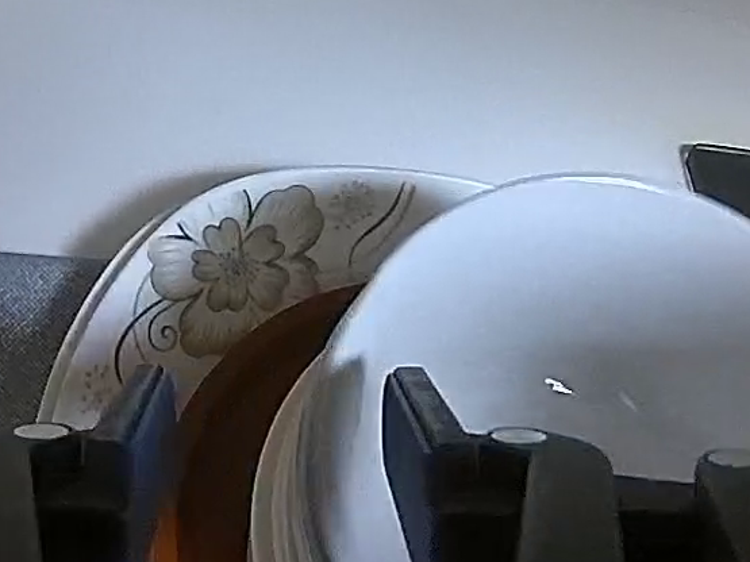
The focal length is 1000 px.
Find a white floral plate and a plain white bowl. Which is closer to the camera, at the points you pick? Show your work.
White floral plate: pixel (268, 241), depth ≈ 26.7 cm
Plain white bowl: pixel (635, 319), depth ≈ 17.8 cm
Depths: 17.8 < 26.7
Closer to the camera: plain white bowl
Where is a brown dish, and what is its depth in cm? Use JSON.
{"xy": [200, 545], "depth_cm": 22.0}
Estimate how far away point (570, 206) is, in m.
0.18
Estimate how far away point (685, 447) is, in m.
0.17
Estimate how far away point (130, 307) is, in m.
0.24
